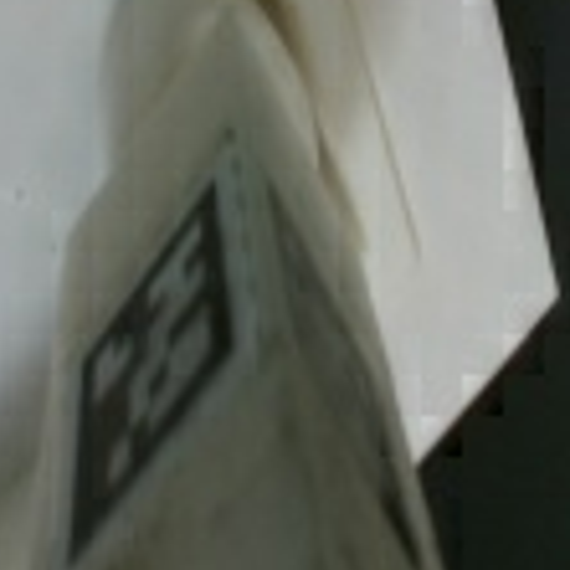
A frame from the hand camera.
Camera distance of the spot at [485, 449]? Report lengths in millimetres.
The depth is 187 mm.

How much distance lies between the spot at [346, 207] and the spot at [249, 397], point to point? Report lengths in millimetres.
Best guess: 65 mm.

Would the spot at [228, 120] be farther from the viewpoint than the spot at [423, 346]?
No

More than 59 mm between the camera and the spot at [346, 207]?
Yes

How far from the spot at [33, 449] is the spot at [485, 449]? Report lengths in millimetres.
Just about 98 mm.

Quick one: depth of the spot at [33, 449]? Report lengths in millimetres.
About 155 mm from the camera.

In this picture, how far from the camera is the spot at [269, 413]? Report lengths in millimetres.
The spot at [269, 413] sits about 65 mm away.

